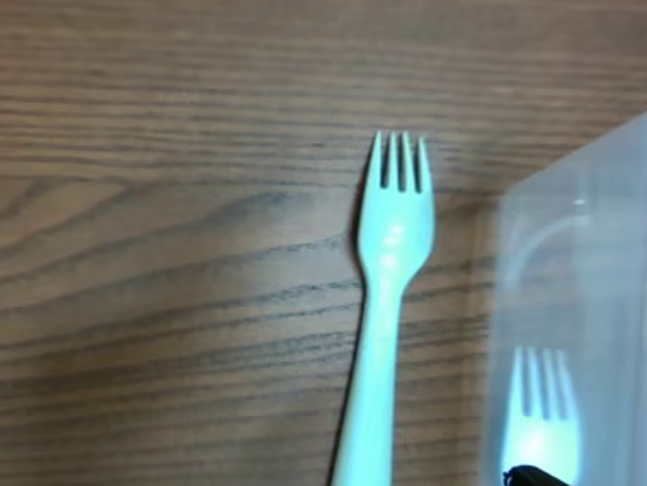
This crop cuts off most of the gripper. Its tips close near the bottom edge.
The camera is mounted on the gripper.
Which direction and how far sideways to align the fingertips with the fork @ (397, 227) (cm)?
Right: 5.4 centimetres

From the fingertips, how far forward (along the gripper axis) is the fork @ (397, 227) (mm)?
About 112 millimetres

